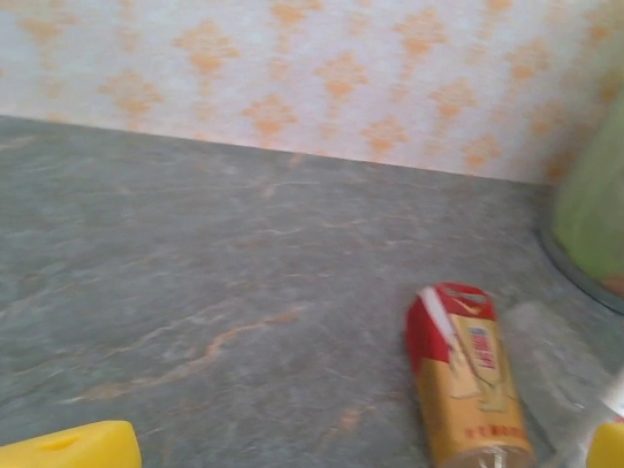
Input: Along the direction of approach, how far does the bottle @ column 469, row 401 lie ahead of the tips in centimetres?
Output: ~16 centimeters
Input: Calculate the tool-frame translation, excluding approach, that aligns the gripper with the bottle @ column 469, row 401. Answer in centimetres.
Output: right: 7 centimeters / down: 13 centimeters
